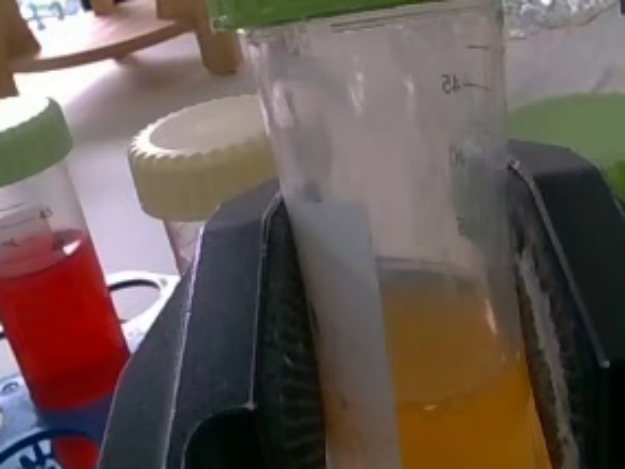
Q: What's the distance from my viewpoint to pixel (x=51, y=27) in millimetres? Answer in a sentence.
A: The camera sees pixel (x=51, y=27) at a depth of 722 mm.
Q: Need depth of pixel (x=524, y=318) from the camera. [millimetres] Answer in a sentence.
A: Along the camera's viewing axis, pixel (x=524, y=318) is 91 mm out.
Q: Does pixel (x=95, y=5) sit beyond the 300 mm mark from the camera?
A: Yes.
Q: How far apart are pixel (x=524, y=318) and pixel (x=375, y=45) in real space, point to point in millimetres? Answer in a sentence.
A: Going straight from pixel (x=524, y=318) to pixel (x=375, y=45) covers 33 mm.
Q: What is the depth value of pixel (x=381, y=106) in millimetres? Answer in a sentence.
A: Seen from the camera, pixel (x=381, y=106) lies at a depth of 81 mm.
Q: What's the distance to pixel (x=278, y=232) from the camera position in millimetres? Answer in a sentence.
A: The camera sees pixel (x=278, y=232) at a depth of 89 mm.
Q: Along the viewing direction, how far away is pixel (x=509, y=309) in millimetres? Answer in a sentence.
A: The distance from the camera to pixel (x=509, y=309) is 91 mm.
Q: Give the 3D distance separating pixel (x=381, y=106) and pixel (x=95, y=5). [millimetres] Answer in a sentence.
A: The segment joining pixel (x=381, y=106) and pixel (x=95, y=5) has a length of 710 mm.
